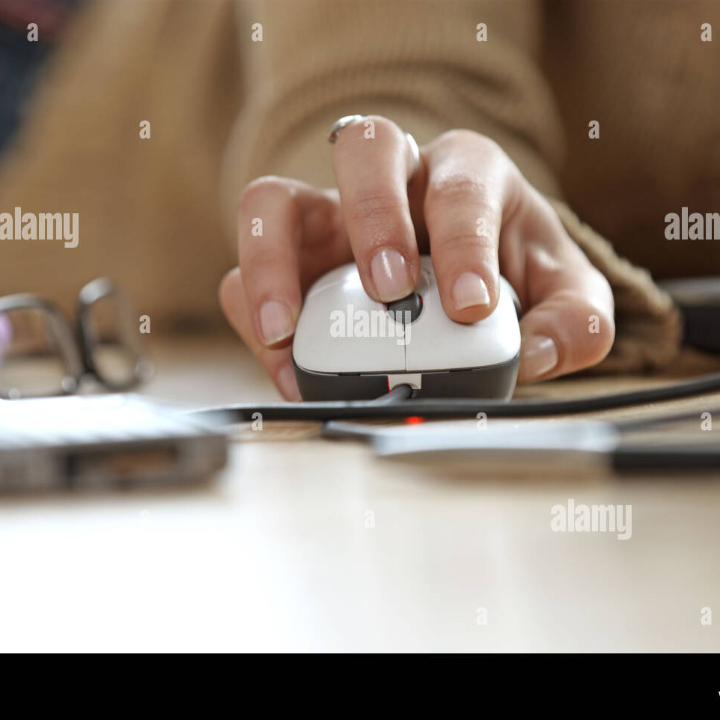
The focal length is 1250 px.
What is the distance between the camera and point [664, 156] in centimeters? Use a full sentence.
Point [664, 156] appears at a camera distance of 62.7 centimetres.
Distance from camera: which is greater, the eyeglasses or the computer mouse? Use a full sentence.
Checking the eyeglasses against the computer mouse, the farther from the camera turns out to be the eyeglasses.
Depth comparison between point [650, 248] and point [16, 446]: which is farther? Use a full sentence.
Comparing point [650, 248] with point [16, 446], the object at greater depth is point [650, 248].
